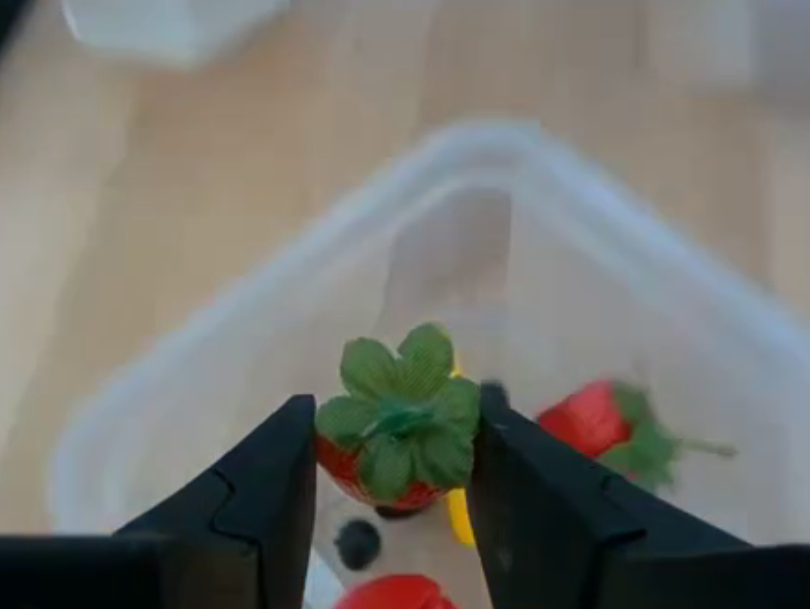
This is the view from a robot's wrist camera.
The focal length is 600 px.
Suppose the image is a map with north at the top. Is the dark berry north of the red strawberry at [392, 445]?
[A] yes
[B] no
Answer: [B] no
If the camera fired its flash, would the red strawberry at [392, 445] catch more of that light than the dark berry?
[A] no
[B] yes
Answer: [B] yes
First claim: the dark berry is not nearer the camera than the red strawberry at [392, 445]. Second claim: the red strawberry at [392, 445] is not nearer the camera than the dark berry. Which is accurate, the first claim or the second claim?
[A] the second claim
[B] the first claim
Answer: [B] the first claim
